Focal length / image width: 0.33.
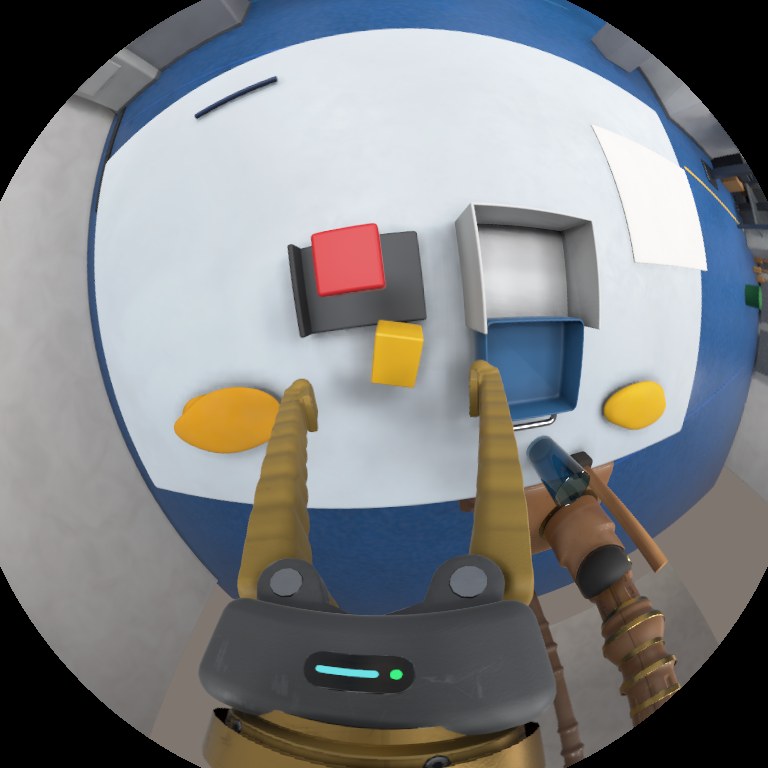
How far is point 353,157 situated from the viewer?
262 millimetres

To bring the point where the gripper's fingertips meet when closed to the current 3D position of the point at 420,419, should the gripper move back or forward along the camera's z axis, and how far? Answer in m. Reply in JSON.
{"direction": "forward", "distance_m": 0.151}

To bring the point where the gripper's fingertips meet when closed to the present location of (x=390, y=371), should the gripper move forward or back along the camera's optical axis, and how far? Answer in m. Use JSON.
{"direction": "forward", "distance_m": 0.078}

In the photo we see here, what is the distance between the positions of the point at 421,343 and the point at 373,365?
0.064m

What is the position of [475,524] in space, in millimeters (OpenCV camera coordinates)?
(29, 45, 70)

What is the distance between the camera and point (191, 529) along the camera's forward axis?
5.680ft

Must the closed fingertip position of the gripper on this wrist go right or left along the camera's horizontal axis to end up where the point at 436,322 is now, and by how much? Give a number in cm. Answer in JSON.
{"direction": "right", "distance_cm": 6.5}

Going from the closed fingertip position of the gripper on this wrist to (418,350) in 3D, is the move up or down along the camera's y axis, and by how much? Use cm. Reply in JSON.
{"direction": "up", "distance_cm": 4.4}

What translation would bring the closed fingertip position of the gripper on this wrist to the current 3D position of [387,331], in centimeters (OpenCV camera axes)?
(-0.3, -6.6, 5.7)

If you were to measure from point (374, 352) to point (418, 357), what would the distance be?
52mm

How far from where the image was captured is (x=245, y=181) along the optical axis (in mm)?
270

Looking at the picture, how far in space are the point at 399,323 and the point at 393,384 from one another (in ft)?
0.253

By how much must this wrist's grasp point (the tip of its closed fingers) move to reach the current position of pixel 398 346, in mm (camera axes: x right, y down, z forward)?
(10, -48, 57)

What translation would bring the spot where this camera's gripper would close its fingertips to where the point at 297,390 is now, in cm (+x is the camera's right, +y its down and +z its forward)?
(-8.1, 0.0, -2.1)

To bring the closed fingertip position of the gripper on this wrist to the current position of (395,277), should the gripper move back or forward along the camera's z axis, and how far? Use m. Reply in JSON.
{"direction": "forward", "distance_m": 0.071}

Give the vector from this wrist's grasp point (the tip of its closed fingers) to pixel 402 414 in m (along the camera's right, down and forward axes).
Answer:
(0.021, 0.041, 0.150)

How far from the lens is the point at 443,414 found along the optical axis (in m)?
0.381

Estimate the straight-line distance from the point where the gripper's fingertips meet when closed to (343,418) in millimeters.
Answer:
176

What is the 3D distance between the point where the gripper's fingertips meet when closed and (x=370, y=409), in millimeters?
155

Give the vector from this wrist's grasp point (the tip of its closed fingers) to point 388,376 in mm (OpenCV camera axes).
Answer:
(-1, -15, 82)
